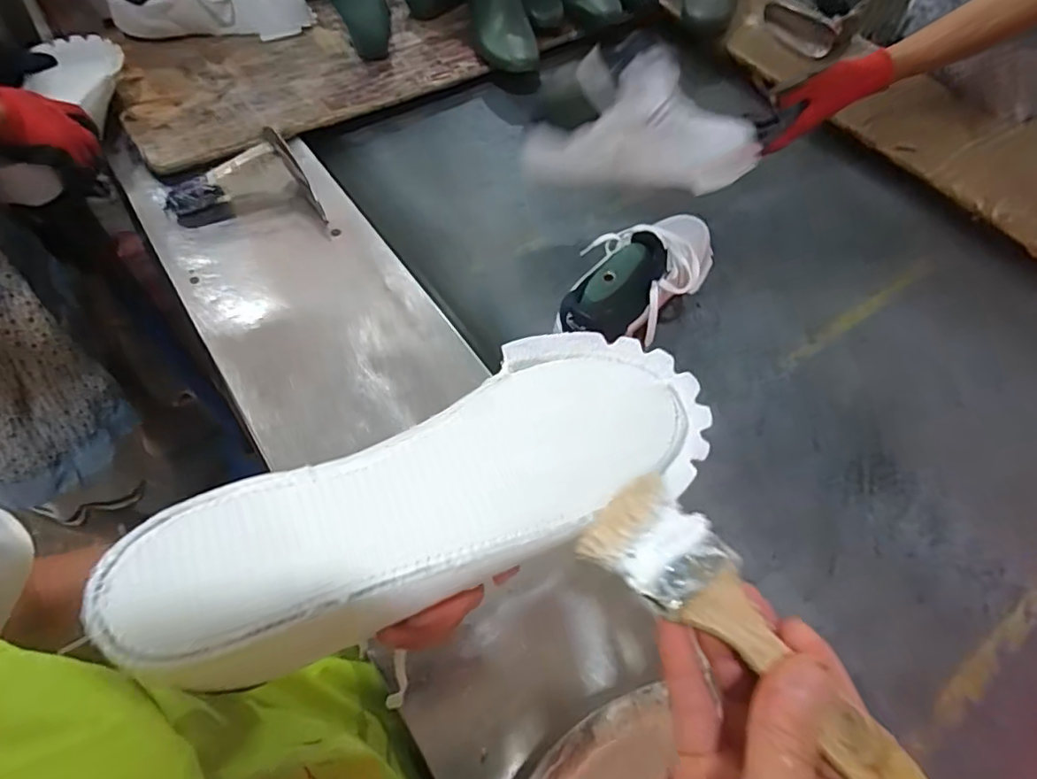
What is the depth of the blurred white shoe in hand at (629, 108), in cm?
67.7
